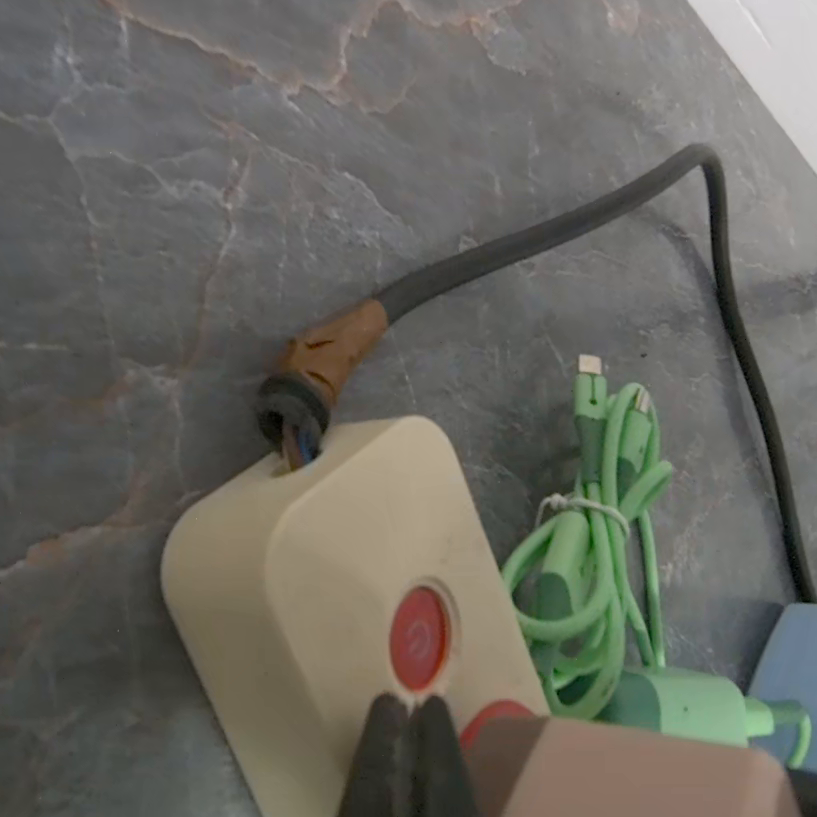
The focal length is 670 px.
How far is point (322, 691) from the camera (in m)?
0.09
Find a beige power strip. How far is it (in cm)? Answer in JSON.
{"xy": [332, 584], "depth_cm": 9.7}
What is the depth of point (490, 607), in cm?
12.0
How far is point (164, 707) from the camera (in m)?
0.11
